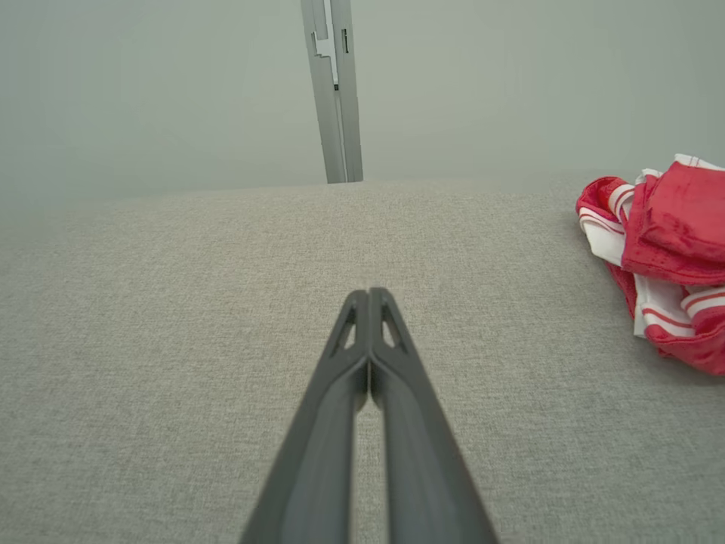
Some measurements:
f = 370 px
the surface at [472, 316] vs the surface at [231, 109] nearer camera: the surface at [472, 316]
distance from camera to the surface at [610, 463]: 17.0cm
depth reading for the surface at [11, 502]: 16.9cm
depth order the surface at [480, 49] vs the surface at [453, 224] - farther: the surface at [480, 49]
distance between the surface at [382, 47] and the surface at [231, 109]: 29.1cm
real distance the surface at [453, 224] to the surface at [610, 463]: 21.3cm
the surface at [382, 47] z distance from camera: 61.4cm
